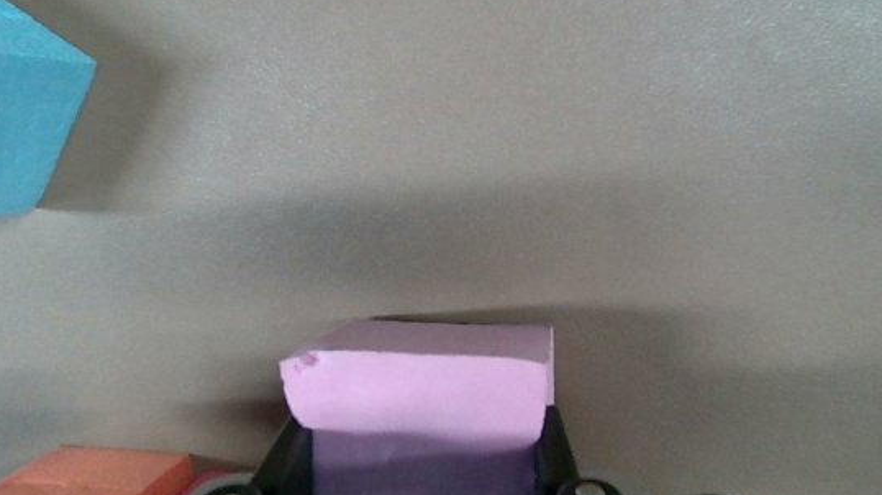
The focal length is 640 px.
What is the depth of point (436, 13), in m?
0.19
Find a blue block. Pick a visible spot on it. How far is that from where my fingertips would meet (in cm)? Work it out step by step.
Where the fingertips would meet: pixel (425, 433), depth ≈ 16.4 cm
Blue block: pixel (13, 81), depth ≈ 19.2 cm
Forward = object depth − fingertip depth = 19.2 − 16.4 = 2.8 cm
Right of the fingertips ≈ -12.8 cm
Down from the fingertips ≈ -9.7 cm
Distance = √(forward² + right² + down²) = √(2.8² + (-12.8)² + (-9.7)²) = 16.3 cm
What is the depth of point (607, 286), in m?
0.19
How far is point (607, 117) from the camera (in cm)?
18.1
